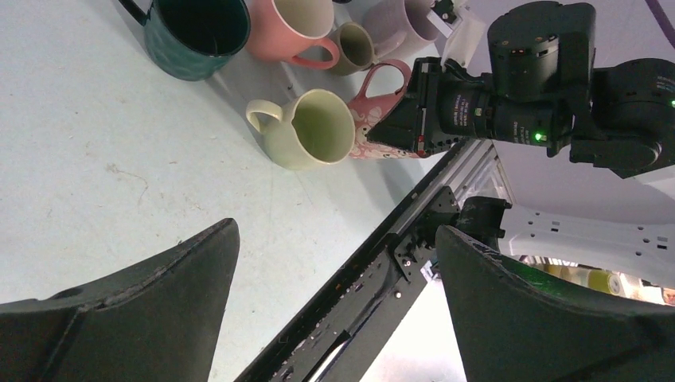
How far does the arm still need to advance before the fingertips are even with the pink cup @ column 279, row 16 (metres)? Approx. 0.28 m
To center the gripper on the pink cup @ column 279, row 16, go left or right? Left
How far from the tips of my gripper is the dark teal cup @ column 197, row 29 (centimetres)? Approx. 35 cm
